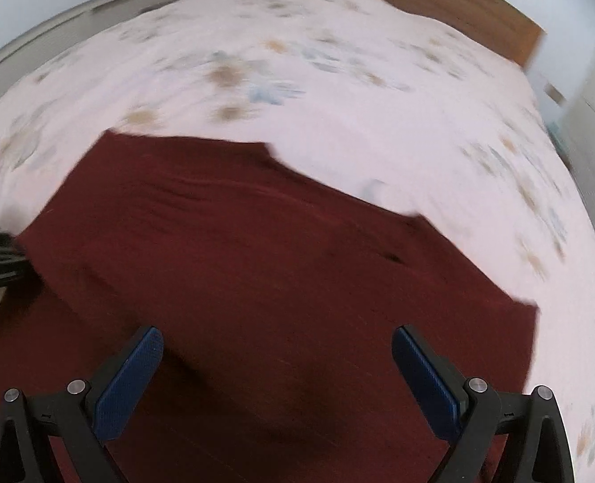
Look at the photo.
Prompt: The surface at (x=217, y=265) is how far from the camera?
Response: It's 7.9 in away.

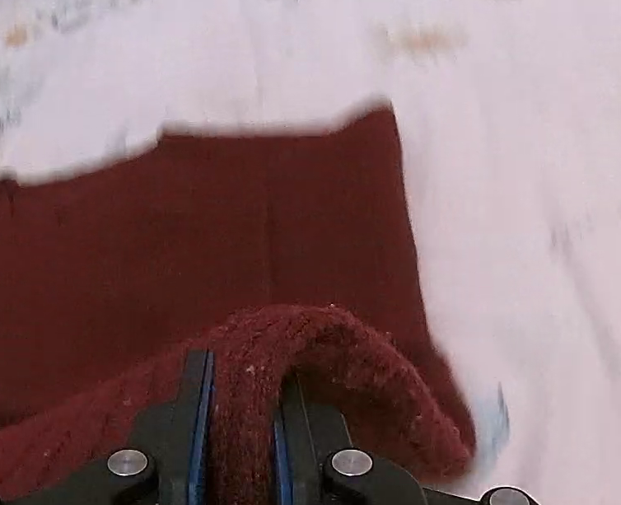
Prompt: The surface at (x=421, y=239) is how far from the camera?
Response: It's 12.1 in away.

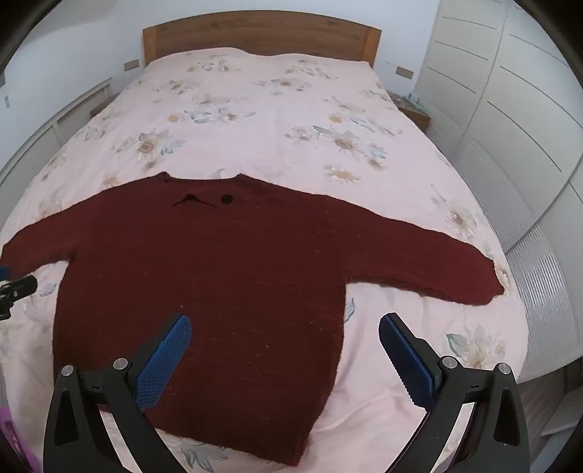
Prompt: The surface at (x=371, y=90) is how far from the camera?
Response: It's 39.4 in away.

